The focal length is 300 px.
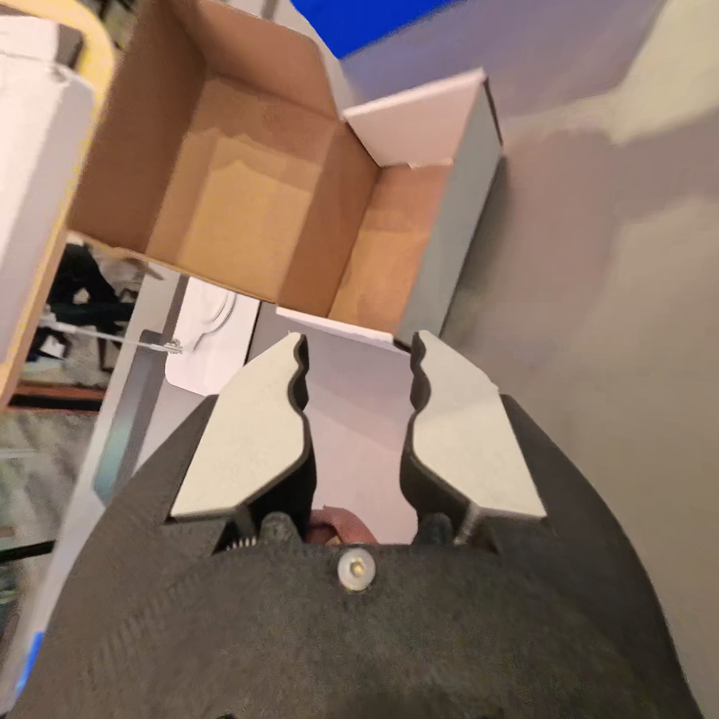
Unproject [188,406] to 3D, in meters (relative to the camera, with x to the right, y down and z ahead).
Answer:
(-0.206, 0.056, 0.363)

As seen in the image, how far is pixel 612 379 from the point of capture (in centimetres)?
15.1

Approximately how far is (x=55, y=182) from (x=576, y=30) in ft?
1.199

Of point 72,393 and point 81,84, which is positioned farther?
point 72,393

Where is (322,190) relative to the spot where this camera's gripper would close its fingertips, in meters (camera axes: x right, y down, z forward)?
(-0.028, -0.117, 0.084)

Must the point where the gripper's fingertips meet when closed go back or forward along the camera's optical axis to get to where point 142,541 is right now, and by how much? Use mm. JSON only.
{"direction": "back", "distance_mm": 87}

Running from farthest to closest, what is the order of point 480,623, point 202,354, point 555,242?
point 202,354 > point 555,242 > point 480,623

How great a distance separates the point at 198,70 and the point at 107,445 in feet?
1.658

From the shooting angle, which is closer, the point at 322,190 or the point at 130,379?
the point at 322,190

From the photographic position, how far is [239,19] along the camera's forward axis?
0.177 metres

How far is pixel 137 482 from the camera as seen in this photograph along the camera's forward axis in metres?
0.066

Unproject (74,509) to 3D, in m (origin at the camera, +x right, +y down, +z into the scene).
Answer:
(-0.459, 0.242, 0.485)

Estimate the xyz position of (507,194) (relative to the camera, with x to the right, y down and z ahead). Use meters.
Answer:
(0.098, -0.108, 0.199)

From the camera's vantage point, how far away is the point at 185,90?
0.206 metres

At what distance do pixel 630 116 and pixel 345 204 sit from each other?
0.180 metres

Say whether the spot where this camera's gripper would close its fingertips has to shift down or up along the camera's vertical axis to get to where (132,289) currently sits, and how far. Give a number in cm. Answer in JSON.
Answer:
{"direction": "up", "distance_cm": 56.1}

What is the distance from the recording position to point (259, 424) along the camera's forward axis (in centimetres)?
8.1

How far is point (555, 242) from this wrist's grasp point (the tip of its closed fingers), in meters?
0.133

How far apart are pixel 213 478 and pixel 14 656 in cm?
387.4

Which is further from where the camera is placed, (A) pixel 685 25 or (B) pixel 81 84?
(B) pixel 81 84

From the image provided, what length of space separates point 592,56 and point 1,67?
39.5cm

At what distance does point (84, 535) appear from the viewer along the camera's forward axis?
444mm

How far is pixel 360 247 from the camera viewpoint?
26.1 cm

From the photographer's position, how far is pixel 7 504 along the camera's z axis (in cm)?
313.2

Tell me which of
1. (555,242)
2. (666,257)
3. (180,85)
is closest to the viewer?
(666,257)

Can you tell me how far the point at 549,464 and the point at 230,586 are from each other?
6.9 cm

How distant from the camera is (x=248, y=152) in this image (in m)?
0.220
